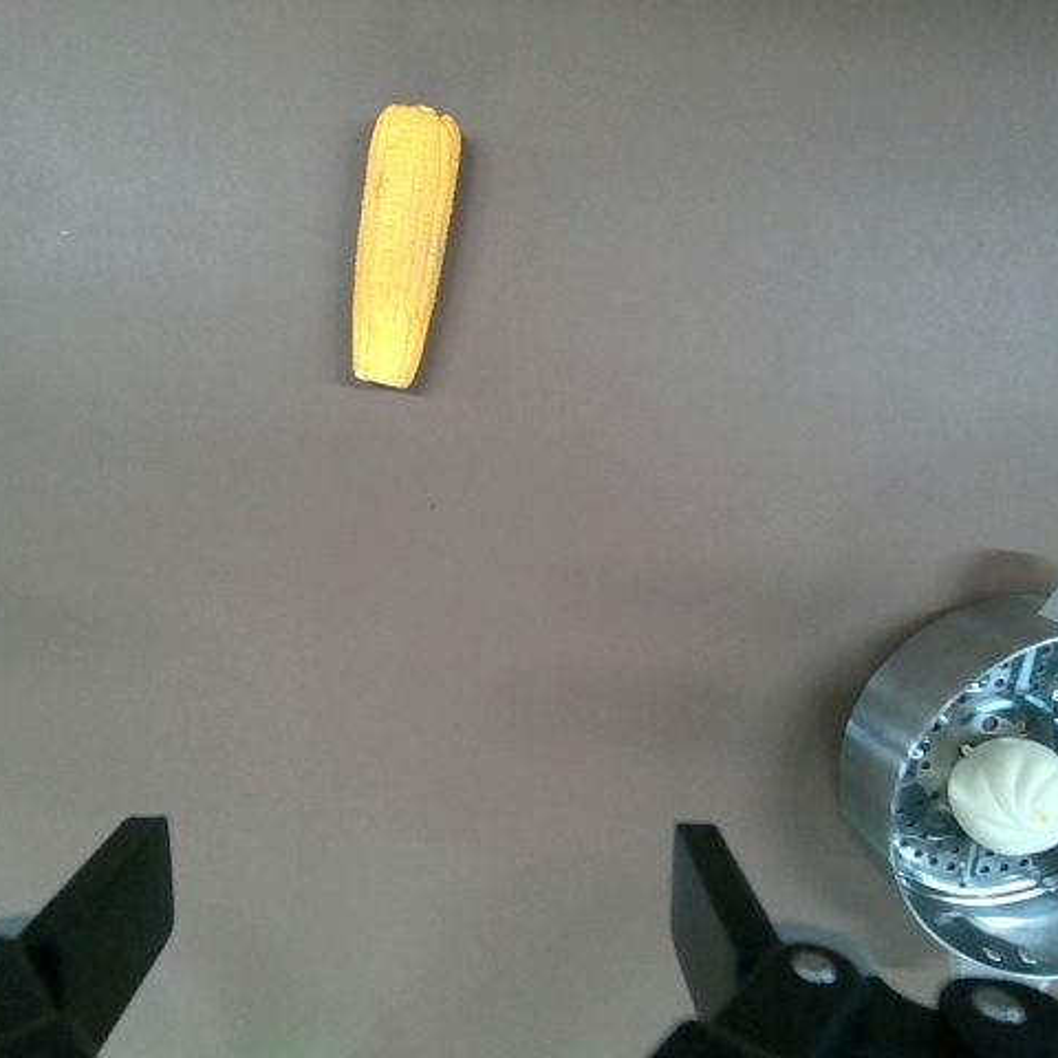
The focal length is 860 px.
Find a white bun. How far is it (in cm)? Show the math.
Position in the image: (1015, 794)
Endpoints: (984, 848), (1039, 745)
Size in the image = √((1039 - 984)² + (848 - 745)²) = 117 px
Actual size ≈ 7.9 cm
Depth = focal length × actual size / size in the image = 860 × 7.9 / 117 = 58.1 cm
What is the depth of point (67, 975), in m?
0.114
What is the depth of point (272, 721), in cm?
58.1
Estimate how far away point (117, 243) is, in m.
0.512
